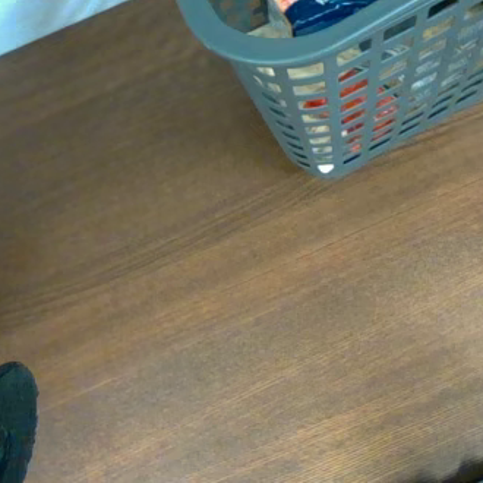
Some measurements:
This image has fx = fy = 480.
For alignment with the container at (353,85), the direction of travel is right.
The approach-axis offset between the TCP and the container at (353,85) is 31 cm.
